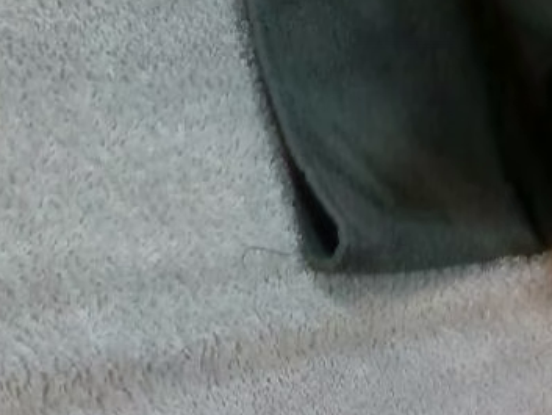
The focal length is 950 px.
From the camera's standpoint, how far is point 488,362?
40.8 cm

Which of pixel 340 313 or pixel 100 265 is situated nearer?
pixel 100 265

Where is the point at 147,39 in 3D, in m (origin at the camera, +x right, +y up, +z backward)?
(-0.044, 0.057, -0.334)

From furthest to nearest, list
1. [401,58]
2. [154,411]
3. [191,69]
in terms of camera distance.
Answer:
1. [401,58]
2. [191,69]
3. [154,411]

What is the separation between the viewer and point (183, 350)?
1.013 feet

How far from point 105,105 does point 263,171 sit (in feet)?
0.217

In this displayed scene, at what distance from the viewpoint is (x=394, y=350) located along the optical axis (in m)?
0.373

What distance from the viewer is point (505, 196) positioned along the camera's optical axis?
44.3cm

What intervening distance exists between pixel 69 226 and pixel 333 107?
13.3 centimetres

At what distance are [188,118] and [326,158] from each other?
0.062 metres

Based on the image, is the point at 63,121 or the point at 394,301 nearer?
the point at 63,121

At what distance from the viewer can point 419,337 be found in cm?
38.4

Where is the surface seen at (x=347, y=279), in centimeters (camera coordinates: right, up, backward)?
(2.8, -2.8, -36.5)

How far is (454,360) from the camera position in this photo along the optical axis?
1.293ft

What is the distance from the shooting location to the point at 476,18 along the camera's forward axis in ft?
1.507

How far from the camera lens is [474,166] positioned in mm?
433

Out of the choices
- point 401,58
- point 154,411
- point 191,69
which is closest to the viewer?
point 154,411

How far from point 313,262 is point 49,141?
111mm

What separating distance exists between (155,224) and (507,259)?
0.623 feet

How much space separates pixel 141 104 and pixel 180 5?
4.5cm

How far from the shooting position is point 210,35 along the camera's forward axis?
35.3 cm

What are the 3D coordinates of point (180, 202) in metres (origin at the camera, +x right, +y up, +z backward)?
(-0.032, 0.002, -0.324)
